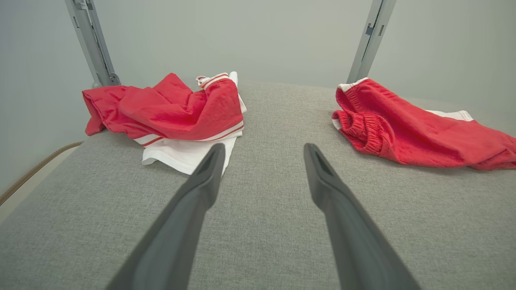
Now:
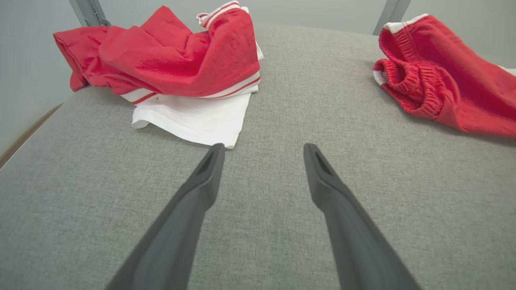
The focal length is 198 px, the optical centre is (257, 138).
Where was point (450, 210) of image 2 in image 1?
[391, 225]
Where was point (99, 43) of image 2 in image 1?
[119, 99]
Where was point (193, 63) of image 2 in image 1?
[192, 115]
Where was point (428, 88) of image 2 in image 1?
[370, 132]
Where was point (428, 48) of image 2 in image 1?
[369, 102]
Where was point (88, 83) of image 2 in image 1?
[105, 129]
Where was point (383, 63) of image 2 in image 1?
[337, 113]
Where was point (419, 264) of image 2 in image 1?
hidden
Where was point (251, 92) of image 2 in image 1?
[237, 136]
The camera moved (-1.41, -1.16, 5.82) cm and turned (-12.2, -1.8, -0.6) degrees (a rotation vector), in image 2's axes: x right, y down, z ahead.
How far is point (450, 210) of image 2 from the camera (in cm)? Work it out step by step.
In image 1: (391, 225)
Lens distortion: too large to triangulate
Estimated depth ~ 15.9 cm
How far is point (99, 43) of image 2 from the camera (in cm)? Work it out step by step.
In image 1: (119, 99)
Lens distortion: too large to triangulate
Estimated depth ~ 23.7 cm
